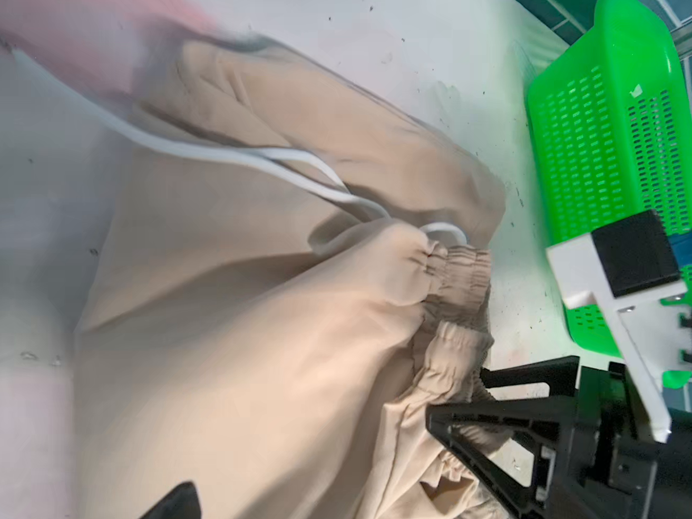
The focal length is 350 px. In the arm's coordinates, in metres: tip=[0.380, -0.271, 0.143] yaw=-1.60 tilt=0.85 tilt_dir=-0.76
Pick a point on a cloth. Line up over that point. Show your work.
Cloth: at (278, 330)
Going straight down, the gripper lands at: (245, 424)
Offset right in the image ≈ 0.010 m
Offset up in the image ≈ 0.041 m
Image right, in the arm's axes = (cos(yaw), sin(yaw)) = (cos(-1.60), sin(-1.60)) = (-0.029, -1.000)
Image up, in the arm's axes = (-sin(yaw), cos(yaw)) = (1.000, -0.029)
Move = offset right * image right + offset up * image up = 0.010 * (-0.029, -1.000) + 0.041 * (1.000, -0.029) = (0.041, -0.011) m
Goal = tip + move = (0.380, -0.271) + (0.041, -0.011) = (0.421, -0.282) m
Distance to move = sqrt(0.041^2 + (-0.011)^2) = 0.042 m
Lined up to begin with (within 0.02 m)? 0.042 >= 0.02, so no
